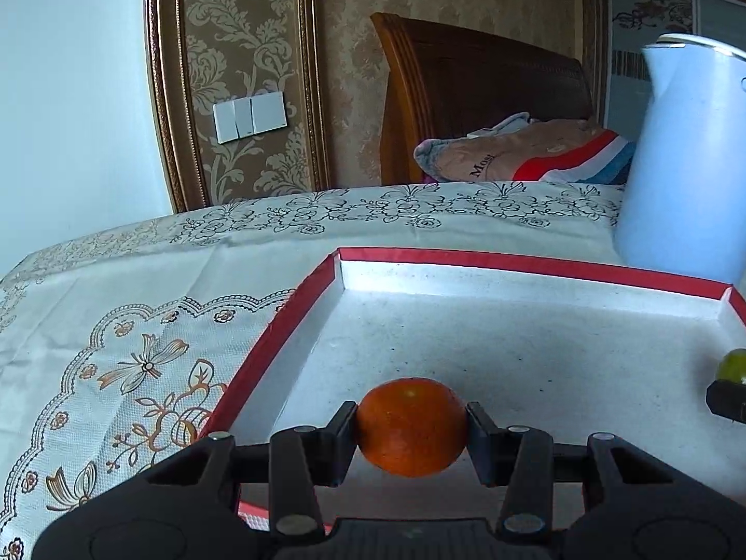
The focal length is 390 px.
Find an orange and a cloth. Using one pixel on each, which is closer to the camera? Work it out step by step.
Orange: at (410, 420), depth ≈ 13.1 cm
Cloth: at (128, 331), depth ≈ 26.0 cm
Depths: 13.1 < 26.0
Closer to the camera: orange
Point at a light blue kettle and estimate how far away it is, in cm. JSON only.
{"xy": [716, 146], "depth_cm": 22.3}
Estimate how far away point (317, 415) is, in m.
0.195
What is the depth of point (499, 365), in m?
0.223
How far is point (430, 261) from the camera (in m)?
0.268
